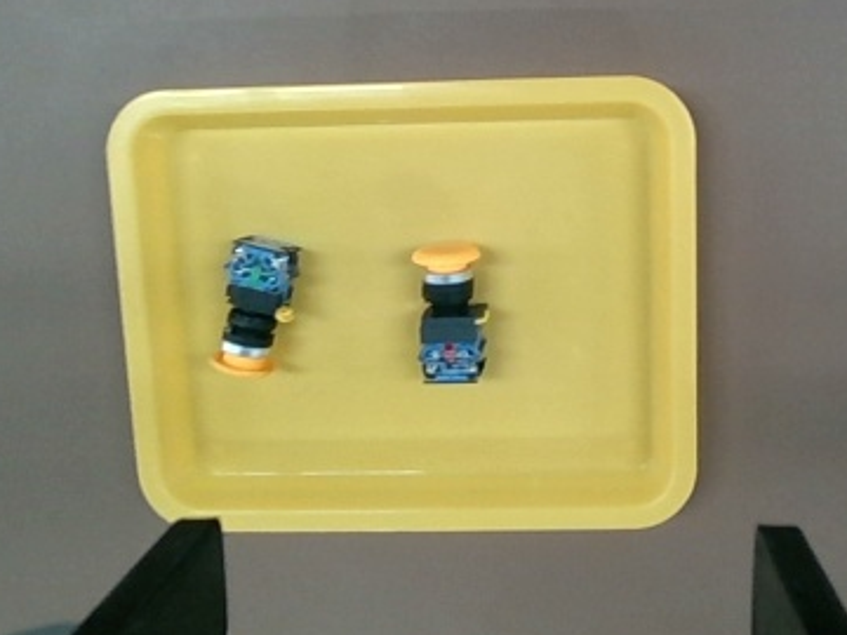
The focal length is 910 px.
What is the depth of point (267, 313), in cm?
53.2
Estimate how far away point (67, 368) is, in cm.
56.6
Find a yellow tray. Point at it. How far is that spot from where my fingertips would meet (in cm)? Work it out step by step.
Where the fingertips would meet: pixel (498, 549), depth ≈ 16.4 cm
Yellow tray: pixel (565, 172), depth ≈ 53.7 cm
Forward = object depth − fingertip depth = 53.7 − 16.4 = 37.3 cm
Right of the fingertips ≈ 1.5 cm
Down from the fingertips ≈ -8.6 cm
Distance = √(forward² + right² + down²) = √(37.3² + 1.5² + (-8.6)²) = 38.3 cm
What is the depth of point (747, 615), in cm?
57.3
